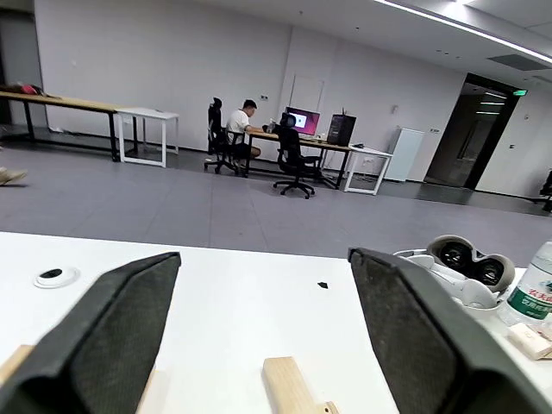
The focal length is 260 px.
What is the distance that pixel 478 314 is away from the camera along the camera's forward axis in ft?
1.59

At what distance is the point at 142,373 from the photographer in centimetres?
7.4

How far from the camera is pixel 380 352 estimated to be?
77 millimetres

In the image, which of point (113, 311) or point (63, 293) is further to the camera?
point (63, 293)

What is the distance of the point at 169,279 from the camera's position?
0.306ft

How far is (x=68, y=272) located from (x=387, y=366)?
1.644 ft

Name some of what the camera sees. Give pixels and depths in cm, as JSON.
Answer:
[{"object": "white headset", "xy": [461, 260], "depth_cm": 57.1}, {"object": "bottle", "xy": [533, 291], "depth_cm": 44.3}]

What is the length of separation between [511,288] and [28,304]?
0.91 m

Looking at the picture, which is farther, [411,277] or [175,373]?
[175,373]

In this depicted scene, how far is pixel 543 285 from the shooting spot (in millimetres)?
431

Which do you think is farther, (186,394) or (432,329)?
(186,394)

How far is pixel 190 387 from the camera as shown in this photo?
29.0cm

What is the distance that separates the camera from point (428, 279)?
0.07 m

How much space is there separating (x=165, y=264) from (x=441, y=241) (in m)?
0.66

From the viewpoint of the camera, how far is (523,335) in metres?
0.43

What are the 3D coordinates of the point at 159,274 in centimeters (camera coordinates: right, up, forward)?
(-3.6, -1.5, 8.5)

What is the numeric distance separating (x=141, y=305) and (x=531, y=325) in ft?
2.09

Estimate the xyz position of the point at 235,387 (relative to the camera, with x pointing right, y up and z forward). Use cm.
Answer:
(-4.1, -17.8, 29.7)
